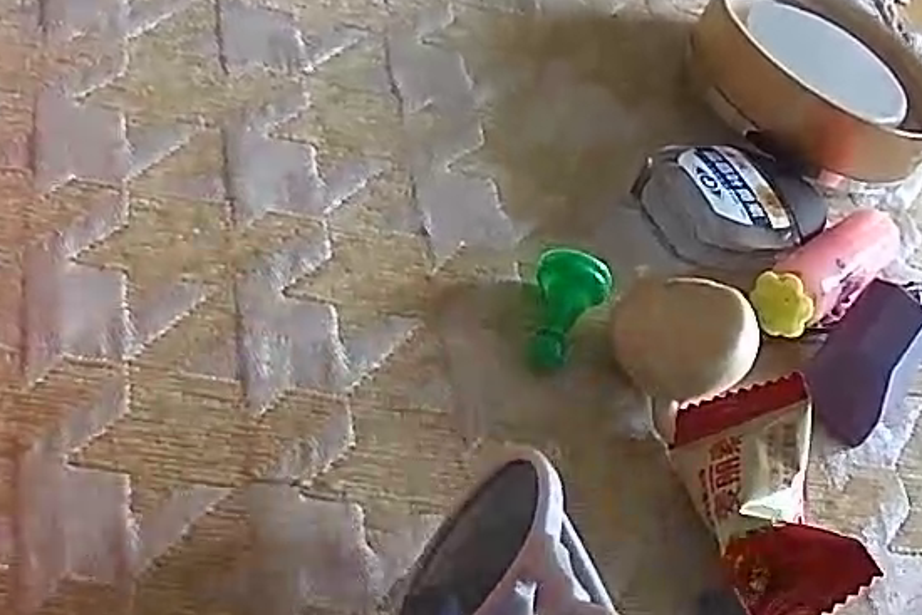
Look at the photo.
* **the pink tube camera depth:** 29.6 cm.
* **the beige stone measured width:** 3.1 cm.
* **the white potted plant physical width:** No white potted plant in view.
